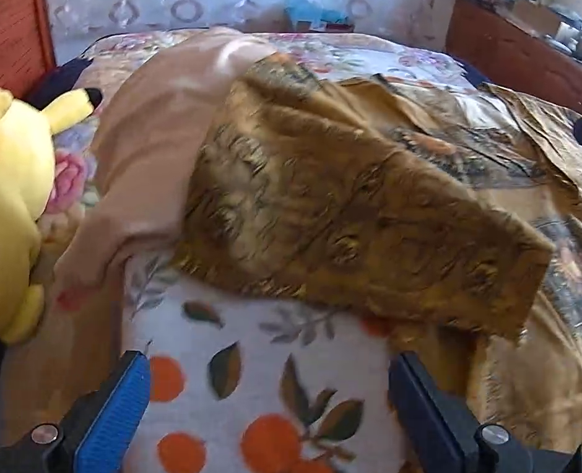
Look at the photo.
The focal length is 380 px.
**Question:** Point to the orange-print blanket, then give the depth in centimeters. Don't guess: give skip if it isn't shown.
**Answer:** column 273, row 471, 12.6 cm

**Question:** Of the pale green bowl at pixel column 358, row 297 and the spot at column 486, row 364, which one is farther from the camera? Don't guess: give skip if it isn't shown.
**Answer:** skip

**Question:** The pale pink cloth at pixel column 168, row 135 vs the spot at column 3, row 428: is the first one farther from the camera? True or false? Don't guess: give skip if it isn't shown.
**Answer:** false

